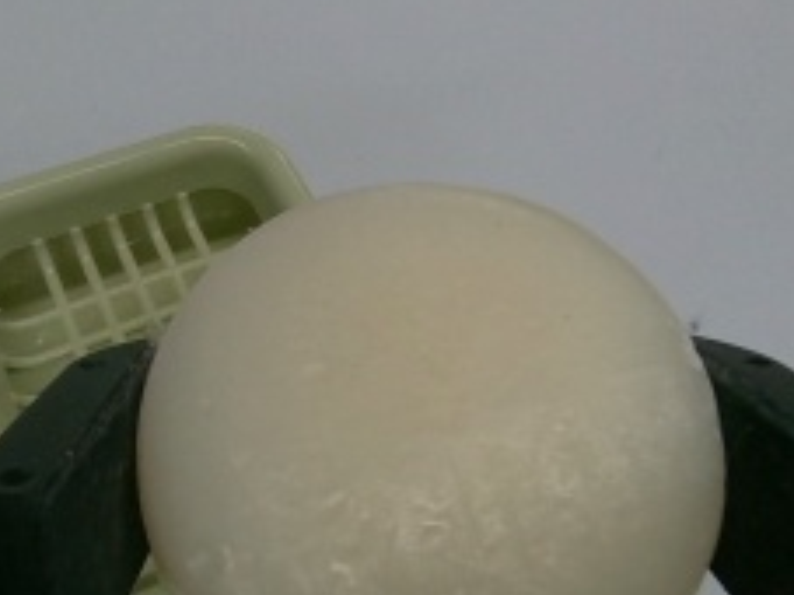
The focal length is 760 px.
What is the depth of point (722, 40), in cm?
26.0
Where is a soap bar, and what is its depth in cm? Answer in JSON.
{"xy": [431, 439], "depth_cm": 6.4}
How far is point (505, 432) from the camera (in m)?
0.065
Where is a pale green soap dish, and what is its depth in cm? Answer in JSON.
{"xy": [64, 257], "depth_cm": 17.7}
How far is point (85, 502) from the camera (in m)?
0.071
